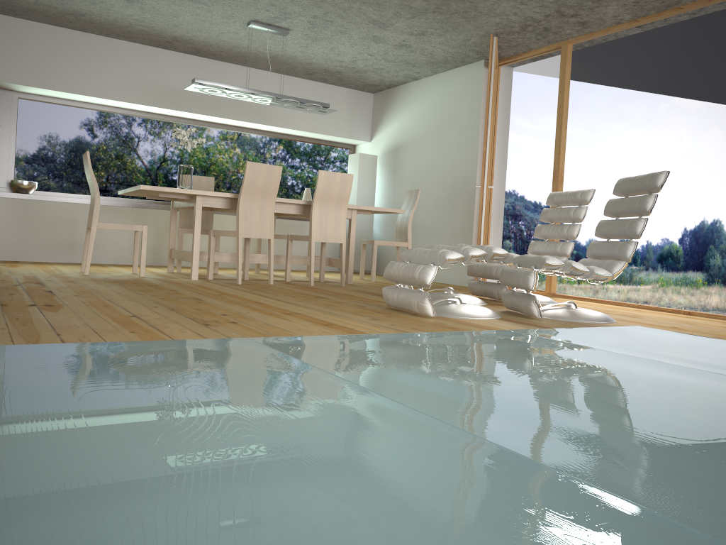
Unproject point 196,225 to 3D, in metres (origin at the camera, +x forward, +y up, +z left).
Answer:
(5.33, 0.24, 1.41)

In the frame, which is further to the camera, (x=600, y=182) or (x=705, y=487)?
(x=600, y=182)

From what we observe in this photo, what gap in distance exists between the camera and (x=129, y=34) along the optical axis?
6.64 meters

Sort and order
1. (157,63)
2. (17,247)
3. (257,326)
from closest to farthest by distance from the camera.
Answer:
(257,326)
(17,247)
(157,63)

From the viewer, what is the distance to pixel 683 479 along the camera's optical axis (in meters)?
1.18

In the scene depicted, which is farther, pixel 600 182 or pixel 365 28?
pixel 365 28

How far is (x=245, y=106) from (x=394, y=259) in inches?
104

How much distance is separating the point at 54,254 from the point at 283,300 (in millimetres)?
3731

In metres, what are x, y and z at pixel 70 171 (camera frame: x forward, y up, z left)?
(7.04, 0.92, 3.28)

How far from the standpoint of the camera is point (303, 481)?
3.47 feet

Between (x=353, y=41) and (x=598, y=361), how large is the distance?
15.9 feet

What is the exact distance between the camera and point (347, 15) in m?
5.70

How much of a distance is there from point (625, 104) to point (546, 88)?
17.0 meters

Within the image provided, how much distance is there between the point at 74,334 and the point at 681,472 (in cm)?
203

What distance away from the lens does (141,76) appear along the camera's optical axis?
699 centimetres

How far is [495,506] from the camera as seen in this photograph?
39.5 inches

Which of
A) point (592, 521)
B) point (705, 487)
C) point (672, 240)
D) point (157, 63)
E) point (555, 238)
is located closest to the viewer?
point (592, 521)

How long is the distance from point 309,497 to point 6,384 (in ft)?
3.25

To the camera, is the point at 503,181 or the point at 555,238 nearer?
the point at 555,238

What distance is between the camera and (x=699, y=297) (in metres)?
4.82

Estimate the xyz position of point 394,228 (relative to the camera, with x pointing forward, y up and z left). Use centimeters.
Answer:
(805, 33, -40)

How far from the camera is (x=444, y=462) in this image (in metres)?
1.19

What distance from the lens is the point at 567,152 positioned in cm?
595
